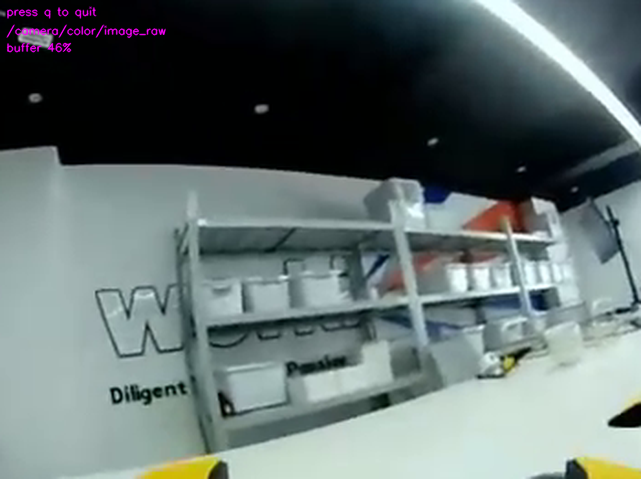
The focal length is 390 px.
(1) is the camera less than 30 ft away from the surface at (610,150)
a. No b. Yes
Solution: b.
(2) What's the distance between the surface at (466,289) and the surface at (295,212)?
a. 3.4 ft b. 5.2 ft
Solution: b.
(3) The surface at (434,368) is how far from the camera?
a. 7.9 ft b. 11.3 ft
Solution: a.
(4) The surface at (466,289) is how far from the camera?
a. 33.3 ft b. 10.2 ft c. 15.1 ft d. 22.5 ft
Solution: b.
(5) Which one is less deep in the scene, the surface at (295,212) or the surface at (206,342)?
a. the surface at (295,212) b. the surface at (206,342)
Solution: b.
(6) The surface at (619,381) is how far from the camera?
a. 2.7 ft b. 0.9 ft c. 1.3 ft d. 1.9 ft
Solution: d.
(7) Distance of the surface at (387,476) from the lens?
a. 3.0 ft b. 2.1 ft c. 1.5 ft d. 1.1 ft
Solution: c.
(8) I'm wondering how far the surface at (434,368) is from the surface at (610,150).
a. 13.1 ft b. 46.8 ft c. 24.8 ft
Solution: a.
